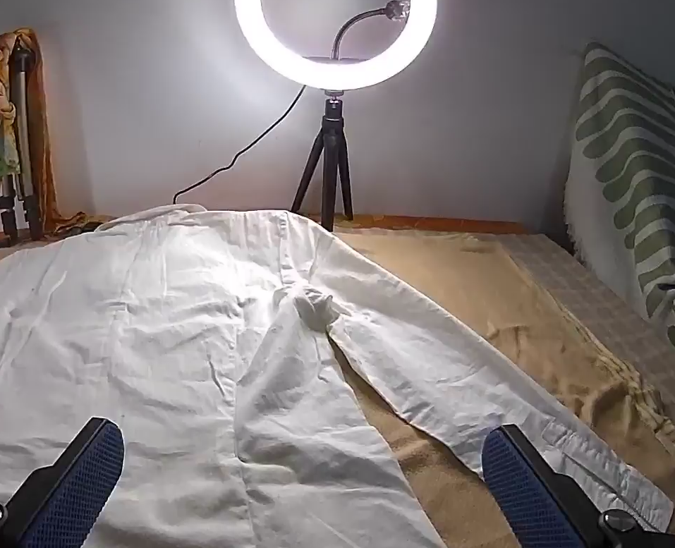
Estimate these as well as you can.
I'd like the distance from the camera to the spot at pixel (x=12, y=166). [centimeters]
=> About 49.6 cm.
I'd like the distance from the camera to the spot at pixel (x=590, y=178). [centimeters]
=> About 68.2 cm.
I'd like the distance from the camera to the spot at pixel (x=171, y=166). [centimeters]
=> About 63.0 cm.
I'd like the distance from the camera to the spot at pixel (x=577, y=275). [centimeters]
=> About 61.3 cm.
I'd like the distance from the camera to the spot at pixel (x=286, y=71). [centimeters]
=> About 54.2 cm.
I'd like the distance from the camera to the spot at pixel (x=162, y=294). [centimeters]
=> About 43.0 cm.
